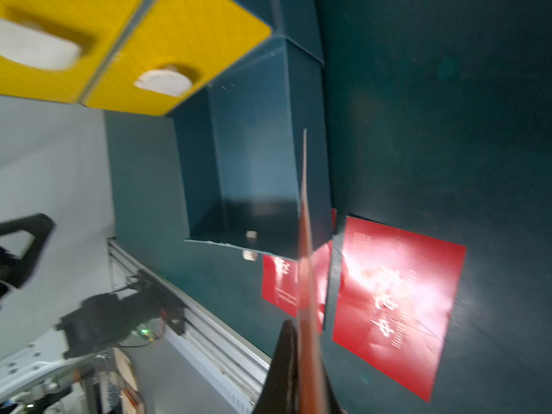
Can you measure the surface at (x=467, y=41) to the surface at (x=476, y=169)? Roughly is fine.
About 87 millimetres.
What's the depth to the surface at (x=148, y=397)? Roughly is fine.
About 666 millimetres.
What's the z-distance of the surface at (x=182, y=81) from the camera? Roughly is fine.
About 196 millimetres.
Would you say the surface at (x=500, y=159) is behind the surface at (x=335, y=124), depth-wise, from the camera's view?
No.
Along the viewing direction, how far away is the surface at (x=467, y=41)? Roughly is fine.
About 158 millimetres.
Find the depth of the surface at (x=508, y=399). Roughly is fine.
About 169 millimetres.
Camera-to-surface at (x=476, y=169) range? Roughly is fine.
About 164 millimetres.
